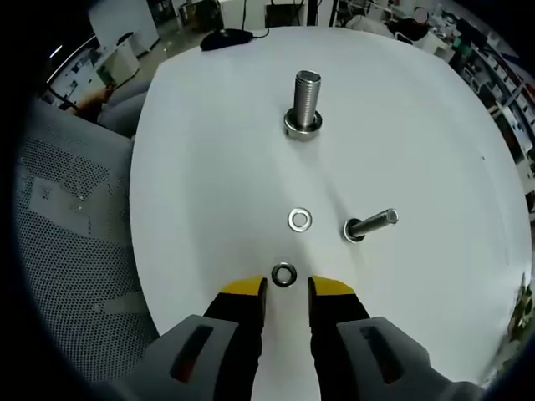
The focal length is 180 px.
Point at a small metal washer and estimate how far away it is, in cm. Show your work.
Position in the image: (298, 212)
Opposite edges: (287, 220), (311, 220)
Size in pixels = 311 − 287 = 24 px
Real size ≈ 1.8 cm
Distance from the camera = focal length × real size / size in pixels = 180 × 1.8 / 24 = 13.5 cm
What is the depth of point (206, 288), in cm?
12.0
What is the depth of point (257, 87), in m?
0.189
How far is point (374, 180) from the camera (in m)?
0.148
